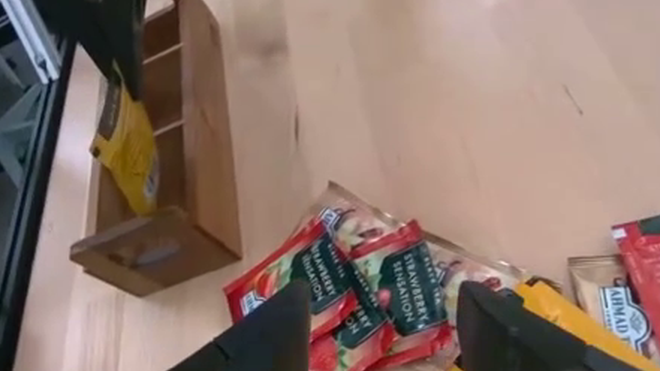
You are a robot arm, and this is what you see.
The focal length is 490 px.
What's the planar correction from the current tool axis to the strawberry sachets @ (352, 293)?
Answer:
left by 0.006 metres, down by 0.062 metres
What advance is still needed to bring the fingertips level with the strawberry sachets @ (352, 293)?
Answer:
about 0.123 metres
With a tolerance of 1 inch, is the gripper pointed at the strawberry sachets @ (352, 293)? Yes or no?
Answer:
no
